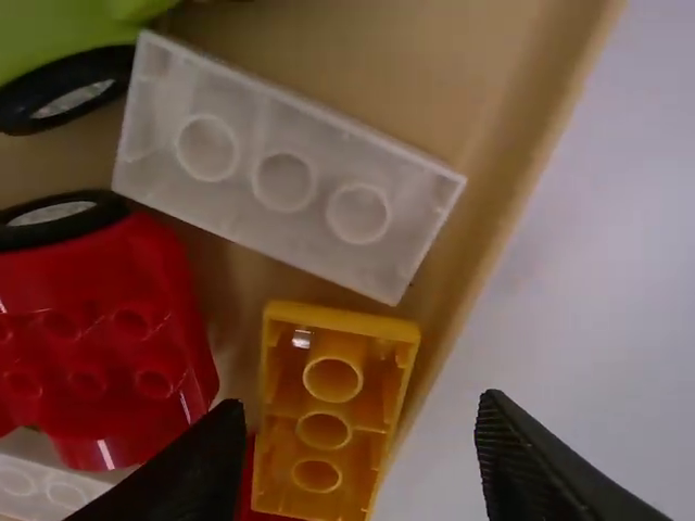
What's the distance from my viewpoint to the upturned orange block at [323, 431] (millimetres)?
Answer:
Along the camera's viewing axis, the upturned orange block at [323, 431] is 106 mm out.
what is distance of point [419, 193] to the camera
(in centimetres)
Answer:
Seen from the camera, point [419, 193] lies at a depth of 8.4 cm.
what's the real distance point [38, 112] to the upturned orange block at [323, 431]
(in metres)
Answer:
The distance of point [38, 112] from the upturned orange block at [323, 431] is about 0.089 m.
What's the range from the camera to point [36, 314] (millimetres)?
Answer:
The z-distance from the camera to point [36, 314] is 85 mm.
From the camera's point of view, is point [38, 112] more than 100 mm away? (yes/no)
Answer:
no
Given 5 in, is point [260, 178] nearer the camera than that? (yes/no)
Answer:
yes
